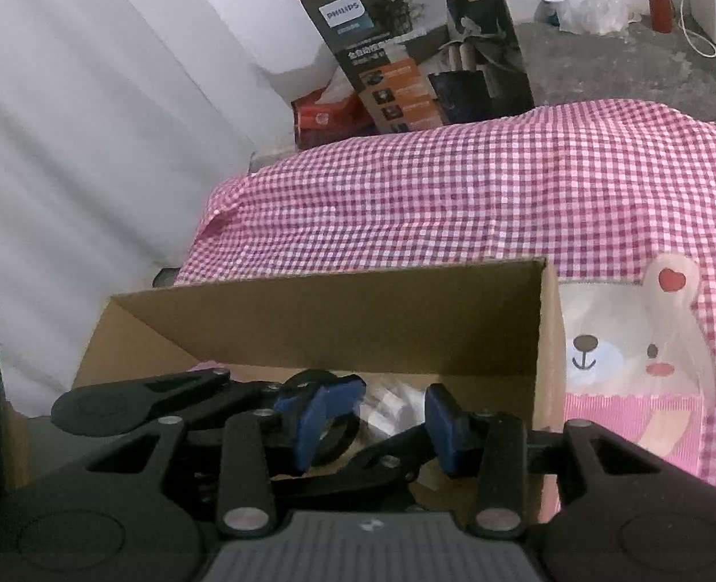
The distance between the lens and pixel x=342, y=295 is 20.8 cm.
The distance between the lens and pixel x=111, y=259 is 117.5 cm.
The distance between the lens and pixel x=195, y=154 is 126.9 cm.
